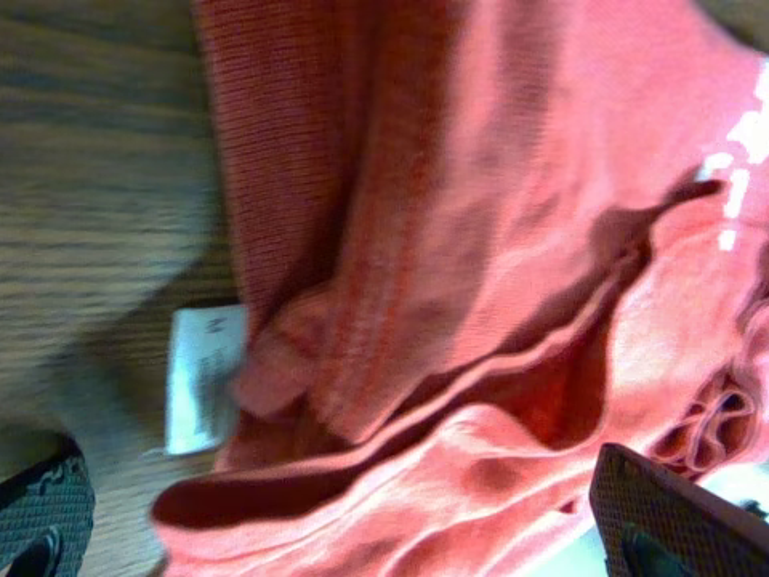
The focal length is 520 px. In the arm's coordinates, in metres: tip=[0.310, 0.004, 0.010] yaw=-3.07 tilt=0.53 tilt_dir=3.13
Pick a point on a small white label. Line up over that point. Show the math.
Small white label: pixel (202, 377)
Going straight down, the gripper lands at: (324, 452)
Error right in the picture ≈ -0.016 m
Error up in the picture ≈ 0.011 m
Picture right, in the arm's axes = (cos(yaw), sin(yaw)) = (cos(-3.07), sin(-3.07)) = (-0.997, -0.072)
Picture up, in the arm's axes = (-sin(yaw), cos(yaw)) = (0.072, -0.997)
Move = error right * picture right + error up * picture up = -0.016 * (-0.997, -0.072) + 0.011 * (0.072, -0.997) = (0.017, -0.010) m
Goal = tip + move = (0.310, 0.004) + (0.017, -0.010) = (0.327, -0.006) m
Distance to move = sqrt(0.017^2 + (-0.010)^2) = 0.01972 m
Lined up before the move (within 0.02 m)? 0.01972 < 0.02, so yes
